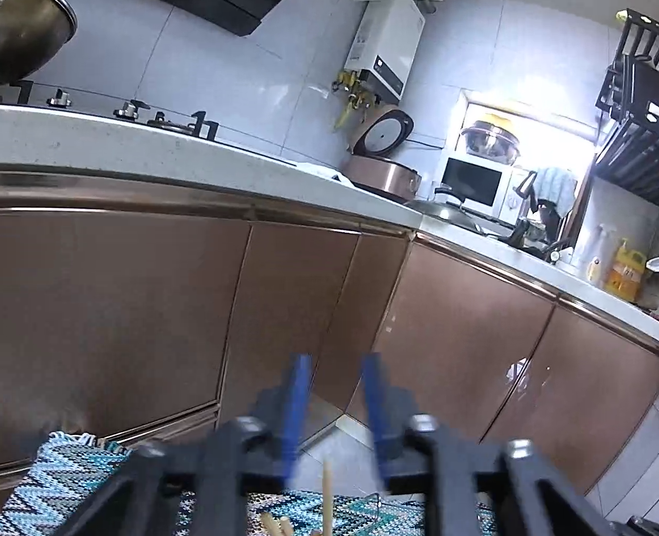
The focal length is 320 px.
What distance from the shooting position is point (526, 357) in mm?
730

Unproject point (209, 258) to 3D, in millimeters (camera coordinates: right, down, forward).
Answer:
(-144, -12, 370)

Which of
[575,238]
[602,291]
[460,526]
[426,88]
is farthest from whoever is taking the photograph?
[426,88]

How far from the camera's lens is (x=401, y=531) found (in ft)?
0.899

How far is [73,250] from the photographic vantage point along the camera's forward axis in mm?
226

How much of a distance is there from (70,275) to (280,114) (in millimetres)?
993

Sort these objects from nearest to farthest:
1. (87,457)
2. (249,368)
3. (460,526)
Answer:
(460,526) → (87,457) → (249,368)

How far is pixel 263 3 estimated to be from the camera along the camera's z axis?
0.668 m

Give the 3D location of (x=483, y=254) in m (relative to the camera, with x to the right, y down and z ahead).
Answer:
(0.411, -0.038, 0.792)

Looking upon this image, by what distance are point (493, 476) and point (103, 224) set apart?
32.6 cm

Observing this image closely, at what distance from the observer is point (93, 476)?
0.215 m

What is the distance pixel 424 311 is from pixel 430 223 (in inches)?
9.87

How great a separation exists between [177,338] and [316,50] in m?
1.147

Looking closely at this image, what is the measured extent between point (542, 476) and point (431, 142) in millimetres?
1556

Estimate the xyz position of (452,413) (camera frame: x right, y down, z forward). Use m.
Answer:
(0.366, 0.433, 0.845)

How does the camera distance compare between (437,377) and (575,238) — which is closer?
(437,377)

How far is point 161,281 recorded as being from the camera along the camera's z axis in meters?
0.324

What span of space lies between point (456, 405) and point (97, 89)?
4.253ft

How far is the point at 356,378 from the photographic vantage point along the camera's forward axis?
101.3 centimetres

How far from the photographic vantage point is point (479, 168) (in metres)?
1.262

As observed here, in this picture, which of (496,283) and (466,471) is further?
(496,283)

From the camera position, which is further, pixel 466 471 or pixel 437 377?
pixel 437 377

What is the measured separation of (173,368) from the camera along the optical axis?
381 millimetres
